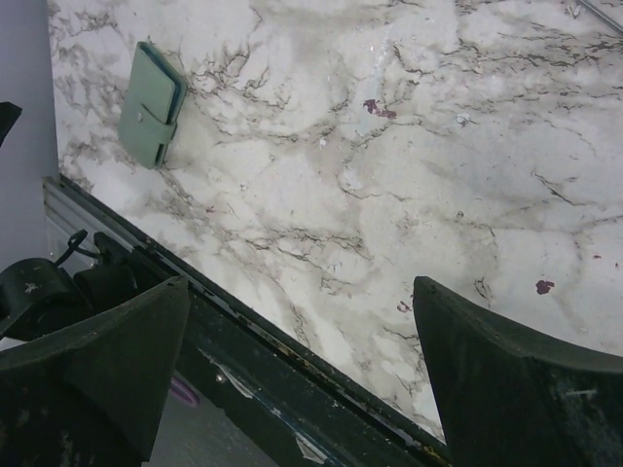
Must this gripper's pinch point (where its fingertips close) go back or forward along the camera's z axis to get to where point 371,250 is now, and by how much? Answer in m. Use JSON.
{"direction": "forward", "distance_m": 0.127}

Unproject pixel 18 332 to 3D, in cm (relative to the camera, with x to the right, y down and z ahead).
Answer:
(-29.8, 9.6, 37.9)

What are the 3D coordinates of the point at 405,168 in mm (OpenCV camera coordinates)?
(59, -44, 247)

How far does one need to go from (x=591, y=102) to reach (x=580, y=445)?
18.2 cm

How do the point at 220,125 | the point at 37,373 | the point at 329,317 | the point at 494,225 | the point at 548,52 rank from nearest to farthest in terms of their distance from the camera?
the point at 37,373, the point at 548,52, the point at 494,225, the point at 329,317, the point at 220,125

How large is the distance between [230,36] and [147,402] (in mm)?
296

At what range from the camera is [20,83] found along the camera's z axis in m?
0.556

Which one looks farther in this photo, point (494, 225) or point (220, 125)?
point (220, 125)

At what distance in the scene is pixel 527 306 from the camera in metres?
0.220

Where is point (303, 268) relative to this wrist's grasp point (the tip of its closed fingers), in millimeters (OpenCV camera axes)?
(-4, 7, 171)

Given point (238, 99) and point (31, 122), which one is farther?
point (31, 122)

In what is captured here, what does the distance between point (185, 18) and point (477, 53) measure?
265 millimetres

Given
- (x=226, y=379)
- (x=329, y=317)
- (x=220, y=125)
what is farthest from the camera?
(x=226, y=379)

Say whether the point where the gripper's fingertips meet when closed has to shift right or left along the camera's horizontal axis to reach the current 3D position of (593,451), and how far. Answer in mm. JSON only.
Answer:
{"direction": "right", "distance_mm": 48}

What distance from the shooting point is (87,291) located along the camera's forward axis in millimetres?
442

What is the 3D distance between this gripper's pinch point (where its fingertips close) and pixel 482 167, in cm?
13.7

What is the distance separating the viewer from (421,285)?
0.138 meters

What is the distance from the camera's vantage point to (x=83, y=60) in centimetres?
47.3

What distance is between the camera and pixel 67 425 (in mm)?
78

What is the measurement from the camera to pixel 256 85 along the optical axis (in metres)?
0.309

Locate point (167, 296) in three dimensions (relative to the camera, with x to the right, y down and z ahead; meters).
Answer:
(-0.050, 0.020, 0.130)

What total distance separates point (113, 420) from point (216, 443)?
0.431 m

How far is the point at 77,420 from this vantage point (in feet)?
0.264

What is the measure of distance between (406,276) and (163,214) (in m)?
0.296

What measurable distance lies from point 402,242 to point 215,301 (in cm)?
24.1

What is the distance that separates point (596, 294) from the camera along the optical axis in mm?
198

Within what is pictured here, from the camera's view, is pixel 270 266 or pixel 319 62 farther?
pixel 270 266
